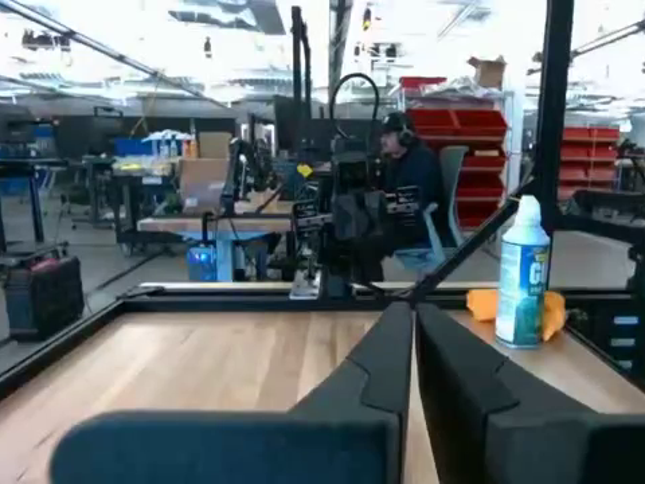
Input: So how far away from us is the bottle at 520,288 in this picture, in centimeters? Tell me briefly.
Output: 61 centimetres.
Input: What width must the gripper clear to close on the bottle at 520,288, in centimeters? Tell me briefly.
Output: Around 6 centimetres, I'd say.
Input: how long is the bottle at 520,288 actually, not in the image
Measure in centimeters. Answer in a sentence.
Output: I'd guess 22 centimetres.
